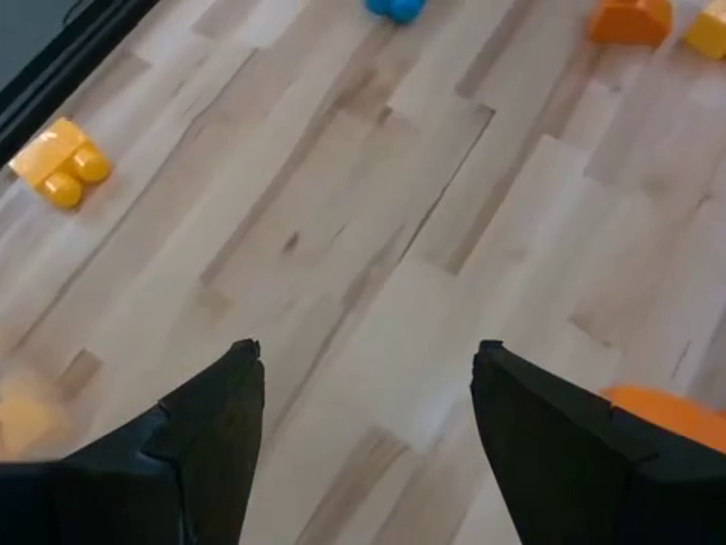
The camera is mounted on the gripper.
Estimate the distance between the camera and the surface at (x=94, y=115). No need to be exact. roughly 18 inches
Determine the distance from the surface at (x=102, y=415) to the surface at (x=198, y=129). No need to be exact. roughly 10 inches
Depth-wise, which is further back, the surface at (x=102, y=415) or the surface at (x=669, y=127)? the surface at (x=669, y=127)
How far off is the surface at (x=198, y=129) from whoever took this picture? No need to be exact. roughly 17 inches
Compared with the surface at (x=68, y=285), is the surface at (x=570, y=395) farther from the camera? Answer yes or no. no
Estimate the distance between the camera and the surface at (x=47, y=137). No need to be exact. roughly 16 inches
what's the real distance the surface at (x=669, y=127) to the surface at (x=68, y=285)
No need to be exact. roughly 21 inches
